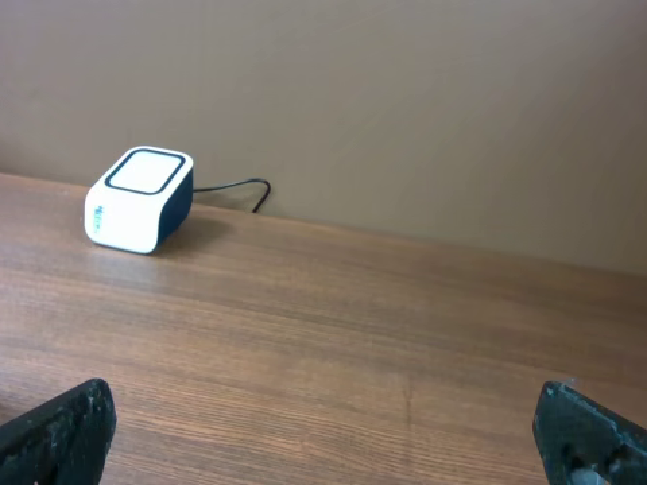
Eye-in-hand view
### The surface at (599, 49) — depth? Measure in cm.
52.2 cm, roughly.

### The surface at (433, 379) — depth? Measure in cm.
37.6 cm, roughly.

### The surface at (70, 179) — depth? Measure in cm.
65.1 cm, roughly.

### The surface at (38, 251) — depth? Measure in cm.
46.6 cm, roughly.

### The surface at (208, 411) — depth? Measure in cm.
31.0 cm, roughly.

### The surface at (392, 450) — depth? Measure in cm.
30.4 cm, roughly.

